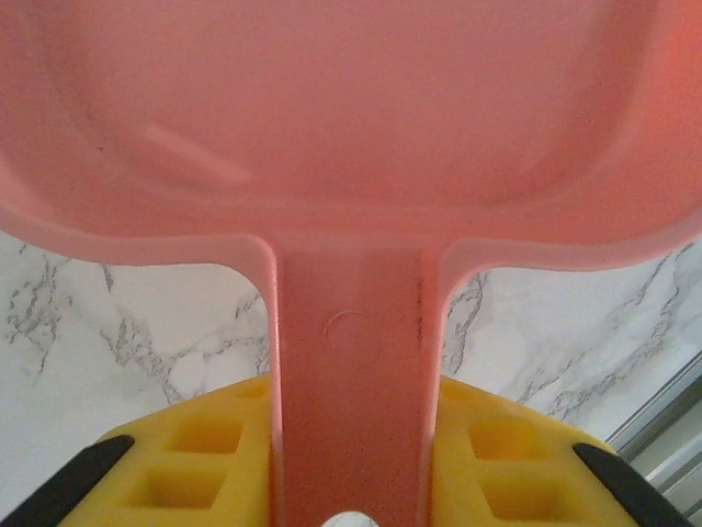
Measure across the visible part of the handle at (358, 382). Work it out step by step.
Actual span ≈ 2.5 cm
Endpoints: (274, 382), (438, 382)
Span in the image = 438 - 274 = 164 px
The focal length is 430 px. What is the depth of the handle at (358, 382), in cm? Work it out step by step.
Depth = focal length · actual span / span in the image = 430 · 2.5 / 164 = 6.6 cm
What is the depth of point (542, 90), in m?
0.09
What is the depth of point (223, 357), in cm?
13.8
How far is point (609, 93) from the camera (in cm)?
8.6
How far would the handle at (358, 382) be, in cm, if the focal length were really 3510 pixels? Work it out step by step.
Depth = focal length · actual span / span in the image = 3510 · 2.5 / 164 = 53.5 cm
